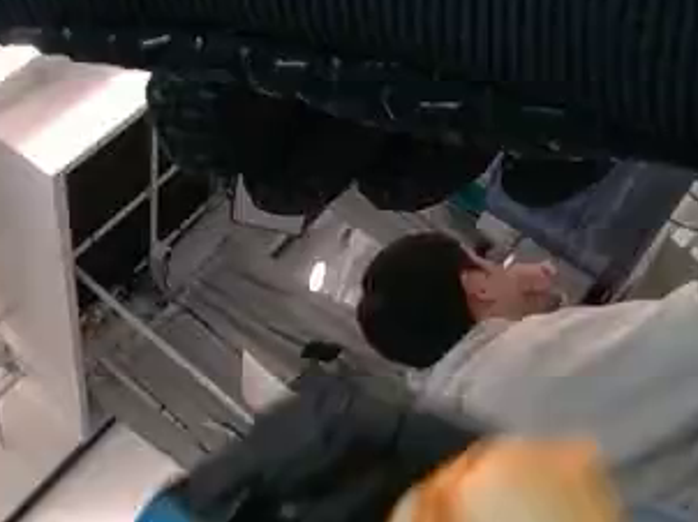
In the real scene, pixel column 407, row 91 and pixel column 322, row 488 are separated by 18.0 centimetres, point to point.
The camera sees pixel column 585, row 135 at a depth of 8.3 centimetres.
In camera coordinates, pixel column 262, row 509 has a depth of 24.2 centimetres.
